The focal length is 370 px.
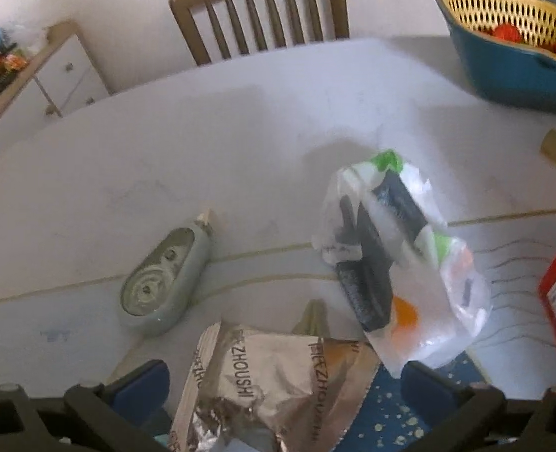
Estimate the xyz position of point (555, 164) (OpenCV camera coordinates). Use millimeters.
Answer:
(223, -59, 240)

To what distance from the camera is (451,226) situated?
227 mm

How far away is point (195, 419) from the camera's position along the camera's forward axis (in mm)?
141

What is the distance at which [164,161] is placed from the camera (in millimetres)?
338

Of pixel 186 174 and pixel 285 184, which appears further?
pixel 186 174

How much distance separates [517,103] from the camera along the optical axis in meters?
0.276

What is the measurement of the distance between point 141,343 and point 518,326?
0.233m

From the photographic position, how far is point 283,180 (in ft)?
0.935

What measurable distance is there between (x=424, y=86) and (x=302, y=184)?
0.569 ft

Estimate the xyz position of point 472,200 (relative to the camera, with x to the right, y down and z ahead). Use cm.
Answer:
(13.5, -2.1, 23.7)

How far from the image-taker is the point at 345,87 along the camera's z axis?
1.147 feet

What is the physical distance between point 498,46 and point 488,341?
0.713ft

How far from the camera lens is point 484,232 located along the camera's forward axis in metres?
0.219

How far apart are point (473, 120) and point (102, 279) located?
0.335 m

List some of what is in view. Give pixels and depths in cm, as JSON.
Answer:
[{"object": "crinkled silver foil packet", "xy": [276, 397], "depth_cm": 13.8}]

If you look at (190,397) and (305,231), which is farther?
(305,231)

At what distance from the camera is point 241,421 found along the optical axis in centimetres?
13.3

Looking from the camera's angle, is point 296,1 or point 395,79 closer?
point 395,79
